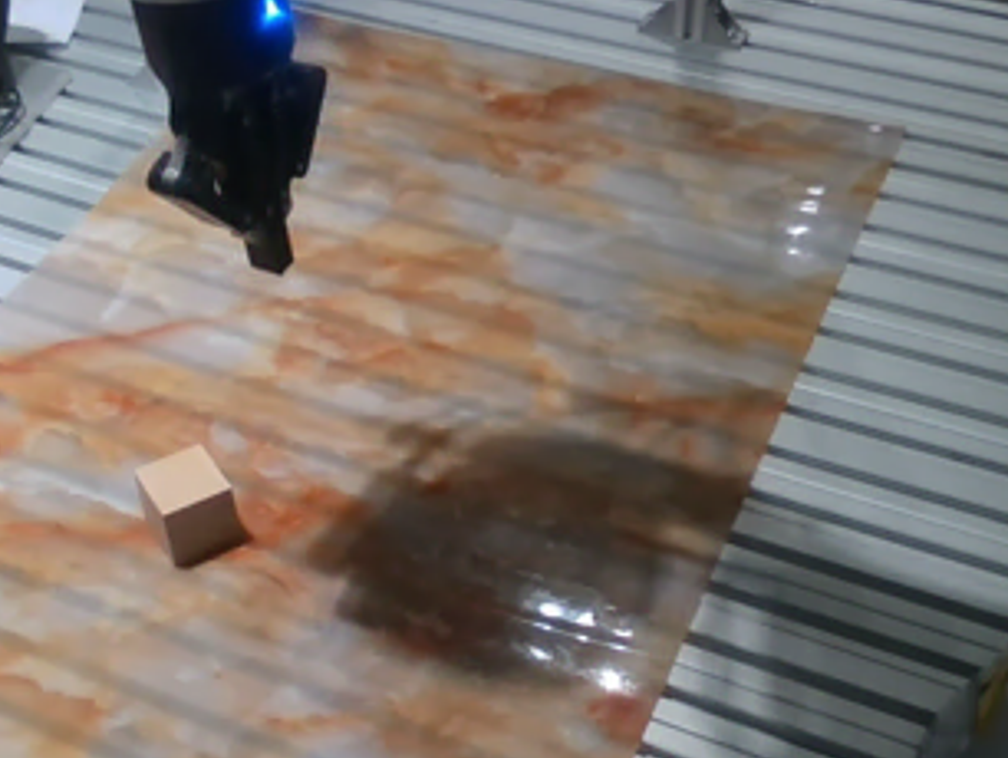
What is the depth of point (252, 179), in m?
0.778
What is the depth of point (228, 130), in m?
0.756
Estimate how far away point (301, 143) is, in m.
0.811
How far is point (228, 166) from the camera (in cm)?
77.3
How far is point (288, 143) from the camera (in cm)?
79.2
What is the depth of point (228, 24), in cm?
70.5
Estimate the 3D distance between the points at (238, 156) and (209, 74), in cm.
5.7
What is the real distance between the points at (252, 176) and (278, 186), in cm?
3.1
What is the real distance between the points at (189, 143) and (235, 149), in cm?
2.9
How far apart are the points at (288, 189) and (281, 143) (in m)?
0.031
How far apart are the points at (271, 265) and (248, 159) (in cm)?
7.5
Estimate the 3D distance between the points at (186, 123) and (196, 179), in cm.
2.8
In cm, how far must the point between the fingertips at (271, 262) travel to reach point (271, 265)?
1.4
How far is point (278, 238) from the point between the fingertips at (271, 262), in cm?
1.6
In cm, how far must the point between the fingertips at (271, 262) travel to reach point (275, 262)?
1.7
